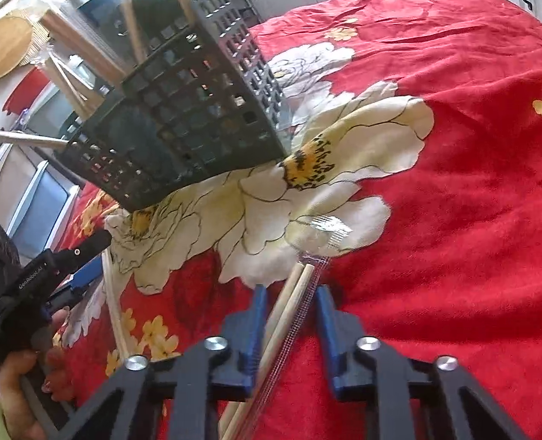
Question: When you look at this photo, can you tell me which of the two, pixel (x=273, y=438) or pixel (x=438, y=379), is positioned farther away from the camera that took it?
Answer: pixel (x=273, y=438)

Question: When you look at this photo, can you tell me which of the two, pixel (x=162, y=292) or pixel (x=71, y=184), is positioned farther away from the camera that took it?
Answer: pixel (x=71, y=184)

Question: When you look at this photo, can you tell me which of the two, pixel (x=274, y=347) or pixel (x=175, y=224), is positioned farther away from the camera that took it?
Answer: pixel (x=175, y=224)

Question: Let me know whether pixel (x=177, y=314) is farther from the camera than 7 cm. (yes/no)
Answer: yes

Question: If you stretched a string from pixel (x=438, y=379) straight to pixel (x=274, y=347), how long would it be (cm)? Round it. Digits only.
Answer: 7

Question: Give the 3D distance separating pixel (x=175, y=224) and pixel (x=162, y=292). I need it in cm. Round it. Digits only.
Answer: 5

